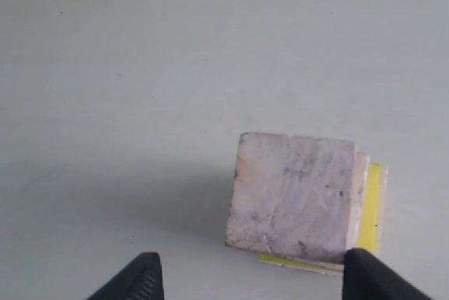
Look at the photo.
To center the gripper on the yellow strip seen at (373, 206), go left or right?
Right.

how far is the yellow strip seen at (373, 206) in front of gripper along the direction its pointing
8.4 centimeters.

